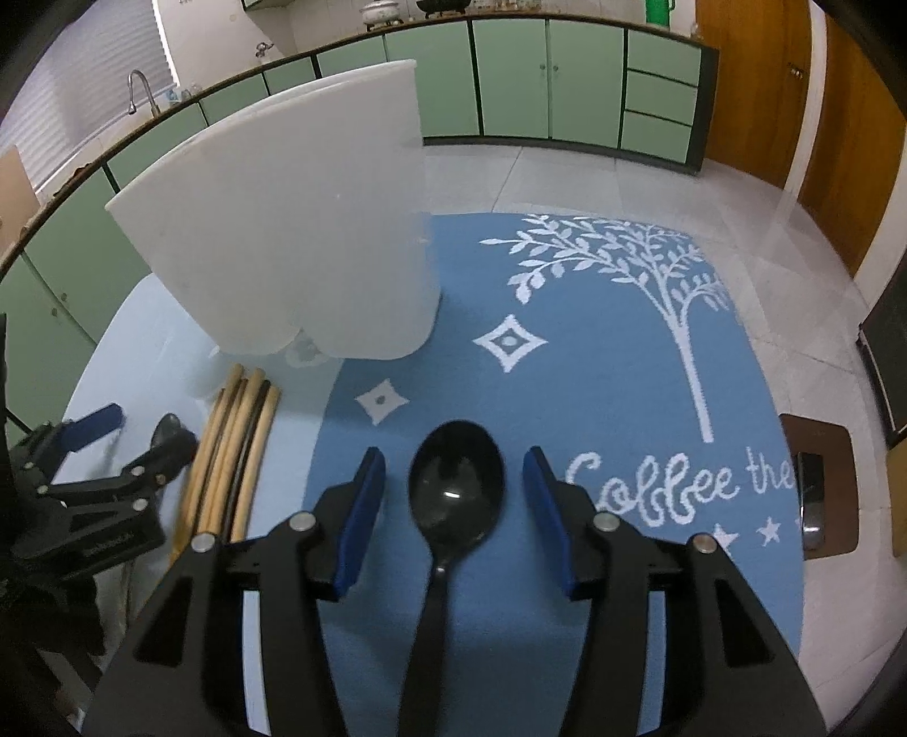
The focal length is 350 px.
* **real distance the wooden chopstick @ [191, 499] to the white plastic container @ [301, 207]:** 0.15 meters
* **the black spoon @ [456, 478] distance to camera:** 0.11 meters
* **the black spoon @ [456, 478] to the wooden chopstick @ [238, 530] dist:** 0.10 meters
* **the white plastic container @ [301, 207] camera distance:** 0.09 meters
